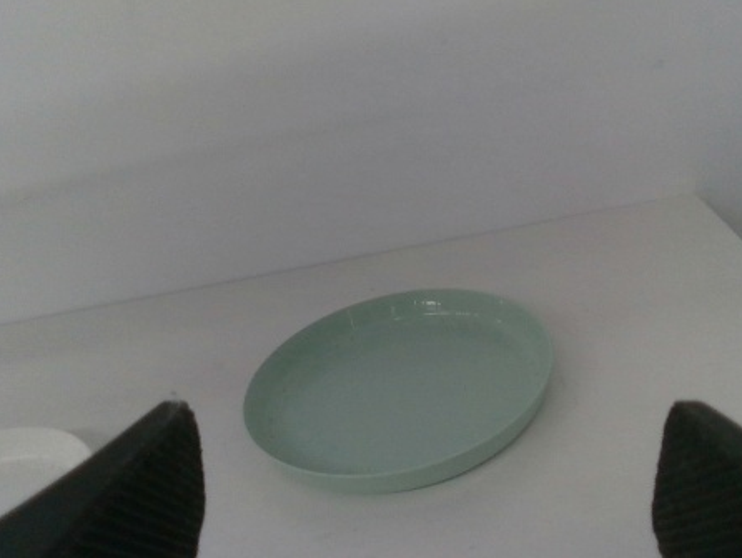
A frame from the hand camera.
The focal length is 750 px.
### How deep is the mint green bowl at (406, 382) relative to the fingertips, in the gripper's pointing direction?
30.5 centimeters

